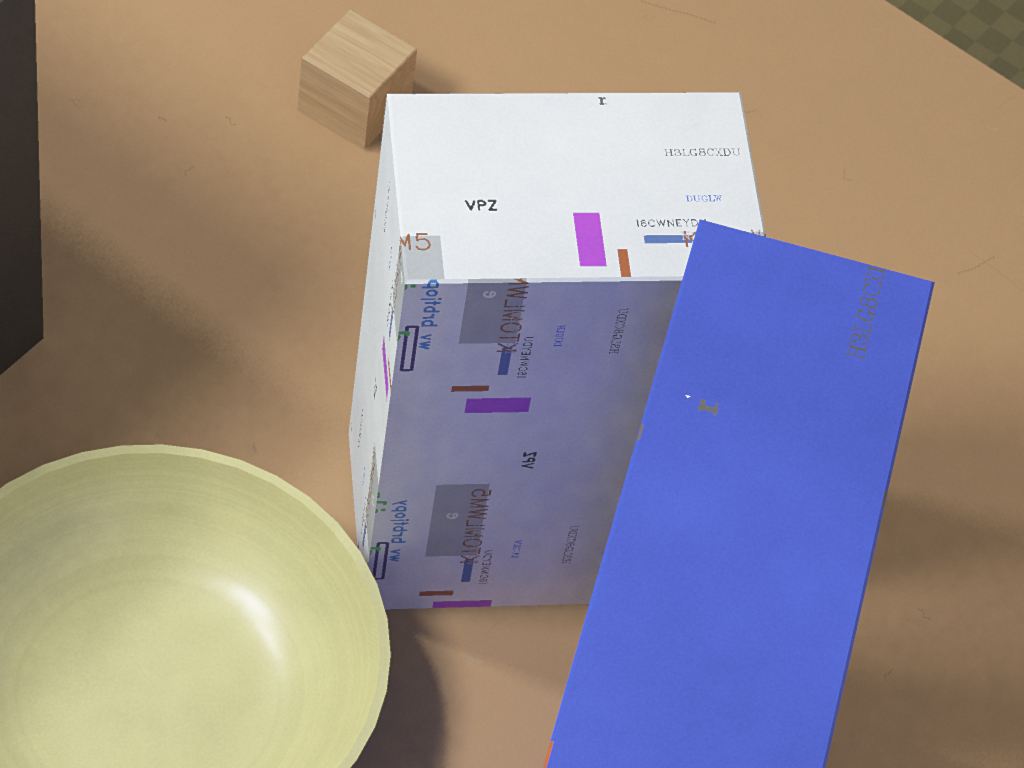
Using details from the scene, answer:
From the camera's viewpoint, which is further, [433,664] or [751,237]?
[433,664]

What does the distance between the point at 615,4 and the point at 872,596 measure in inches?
9.84

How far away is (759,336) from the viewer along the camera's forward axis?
2.530ft

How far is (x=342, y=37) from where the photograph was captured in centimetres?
105.6

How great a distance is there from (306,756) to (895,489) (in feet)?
0.710

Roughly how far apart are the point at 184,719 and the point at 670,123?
0.228 meters

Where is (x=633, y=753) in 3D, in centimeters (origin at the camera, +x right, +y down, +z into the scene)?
(2.7, 8.2, 70.1)

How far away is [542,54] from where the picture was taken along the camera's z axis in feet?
3.602

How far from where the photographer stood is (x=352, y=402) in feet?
3.224

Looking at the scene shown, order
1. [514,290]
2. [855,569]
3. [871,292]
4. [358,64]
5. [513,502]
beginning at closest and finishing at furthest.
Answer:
[855,569], [871,292], [514,290], [513,502], [358,64]

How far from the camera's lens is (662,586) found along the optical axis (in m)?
0.727

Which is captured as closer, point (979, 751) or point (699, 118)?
point (699, 118)

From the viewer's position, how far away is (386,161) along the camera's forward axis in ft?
2.847

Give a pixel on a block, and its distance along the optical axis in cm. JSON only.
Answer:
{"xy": [354, 77], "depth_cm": 104.7}

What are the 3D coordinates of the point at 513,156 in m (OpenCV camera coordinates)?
(0.000, -0.061, 0.854)

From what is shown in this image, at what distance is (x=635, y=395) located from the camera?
2.886 feet

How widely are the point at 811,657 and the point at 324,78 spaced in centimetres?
39.0

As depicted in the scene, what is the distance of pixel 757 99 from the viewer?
109.7 centimetres
